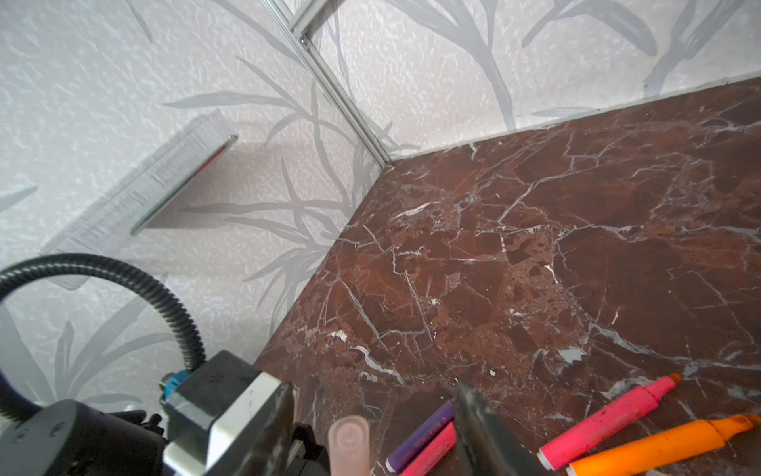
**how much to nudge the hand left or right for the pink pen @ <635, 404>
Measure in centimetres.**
right: 21.2 centimetres

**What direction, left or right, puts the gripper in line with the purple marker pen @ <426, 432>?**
right

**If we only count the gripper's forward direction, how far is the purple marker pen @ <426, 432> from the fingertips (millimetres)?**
109 millimetres

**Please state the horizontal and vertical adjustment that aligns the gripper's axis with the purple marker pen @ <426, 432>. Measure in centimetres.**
right: 6.3 centimetres, then down: 21.6 centimetres

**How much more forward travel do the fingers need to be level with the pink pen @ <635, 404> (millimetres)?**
70 millimetres

